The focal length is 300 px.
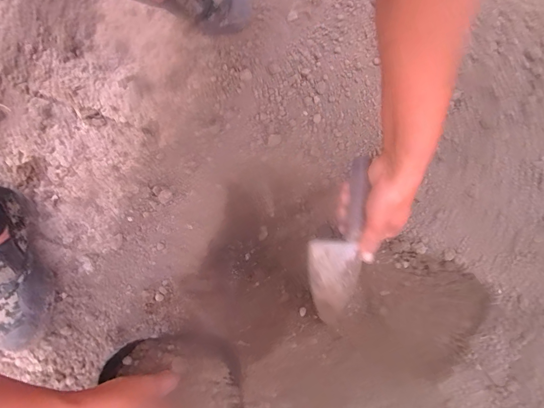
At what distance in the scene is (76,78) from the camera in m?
0.563

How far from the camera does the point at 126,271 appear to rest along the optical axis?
1.466 ft

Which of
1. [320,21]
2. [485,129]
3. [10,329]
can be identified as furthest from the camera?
[320,21]

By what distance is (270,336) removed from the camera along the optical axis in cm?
43.7

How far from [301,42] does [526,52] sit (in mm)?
413

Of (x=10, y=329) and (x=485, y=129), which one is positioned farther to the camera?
(x=485, y=129)

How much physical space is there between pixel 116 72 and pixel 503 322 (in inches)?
29.81

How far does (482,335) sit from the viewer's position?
1.385ft

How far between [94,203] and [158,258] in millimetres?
153

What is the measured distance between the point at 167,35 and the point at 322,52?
301 millimetres

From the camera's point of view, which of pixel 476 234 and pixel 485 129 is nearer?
pixel 476 234

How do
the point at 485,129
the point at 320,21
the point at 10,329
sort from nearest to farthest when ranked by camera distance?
the point at 10,329
the point at 485,129
the point at 320,21

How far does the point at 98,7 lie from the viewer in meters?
0.614

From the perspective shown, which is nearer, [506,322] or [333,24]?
[506,322]

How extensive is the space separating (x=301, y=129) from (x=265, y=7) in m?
0.232

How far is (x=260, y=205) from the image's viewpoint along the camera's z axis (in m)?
0.544

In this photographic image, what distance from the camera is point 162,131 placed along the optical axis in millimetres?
524

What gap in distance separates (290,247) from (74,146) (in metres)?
0.409

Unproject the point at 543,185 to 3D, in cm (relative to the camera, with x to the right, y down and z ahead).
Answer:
(42.5, -2.9, 46.5)

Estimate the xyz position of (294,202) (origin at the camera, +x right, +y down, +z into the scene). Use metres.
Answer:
(0.039, -0.003, 0.524)

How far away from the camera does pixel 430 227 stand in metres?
0.451

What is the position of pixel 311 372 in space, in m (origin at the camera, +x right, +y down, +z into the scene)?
(0.056, 0.239, 0.423)

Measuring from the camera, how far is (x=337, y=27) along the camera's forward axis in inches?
23.09
